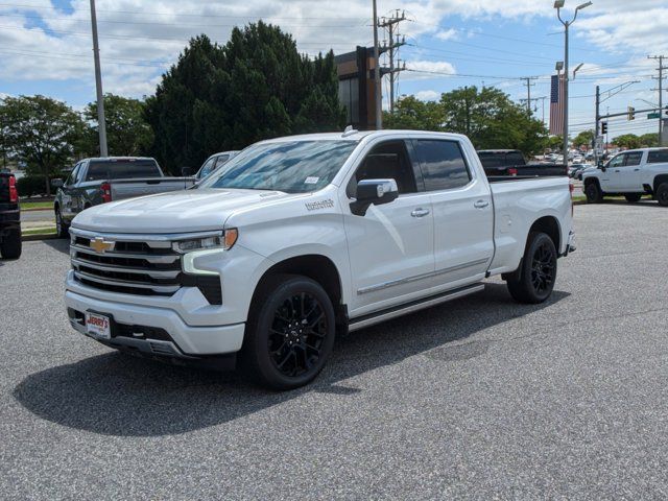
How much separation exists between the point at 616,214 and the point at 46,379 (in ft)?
57.9

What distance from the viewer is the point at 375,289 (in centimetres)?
518

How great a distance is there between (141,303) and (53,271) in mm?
6497

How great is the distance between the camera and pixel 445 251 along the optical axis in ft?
19.3

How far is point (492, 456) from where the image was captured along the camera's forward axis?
3.52m

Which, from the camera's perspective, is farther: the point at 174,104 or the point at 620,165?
the point at 174,104

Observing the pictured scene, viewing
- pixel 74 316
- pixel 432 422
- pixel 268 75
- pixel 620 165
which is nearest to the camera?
pixel 432 422

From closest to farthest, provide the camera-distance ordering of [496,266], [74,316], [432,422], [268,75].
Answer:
1. [432,422]
2. [74,316]
3. [496,266]
4. [268,75]

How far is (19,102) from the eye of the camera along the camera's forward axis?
45594 mm

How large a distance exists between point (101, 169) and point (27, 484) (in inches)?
445

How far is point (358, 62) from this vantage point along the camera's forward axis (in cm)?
4303

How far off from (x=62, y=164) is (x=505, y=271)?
47015mm

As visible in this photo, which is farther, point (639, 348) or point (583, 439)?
point (639, 348)

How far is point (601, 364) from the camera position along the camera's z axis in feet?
16.6

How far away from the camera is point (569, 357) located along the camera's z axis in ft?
17.3

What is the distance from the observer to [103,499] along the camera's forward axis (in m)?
3.14

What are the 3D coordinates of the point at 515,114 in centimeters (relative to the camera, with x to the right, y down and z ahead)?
(1696, -1276, 6141)

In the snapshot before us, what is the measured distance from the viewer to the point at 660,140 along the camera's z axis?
7144 centimetres

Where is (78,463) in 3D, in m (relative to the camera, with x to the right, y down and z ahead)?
(-1.36, 1.14, 3.51)

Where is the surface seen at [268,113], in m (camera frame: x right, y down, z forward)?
(-3.10, -6.52, 31.16)

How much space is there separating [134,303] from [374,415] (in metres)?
1.71

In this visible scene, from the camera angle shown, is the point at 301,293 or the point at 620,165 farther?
the point at 620,165

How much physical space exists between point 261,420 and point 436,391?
1247 millimetres
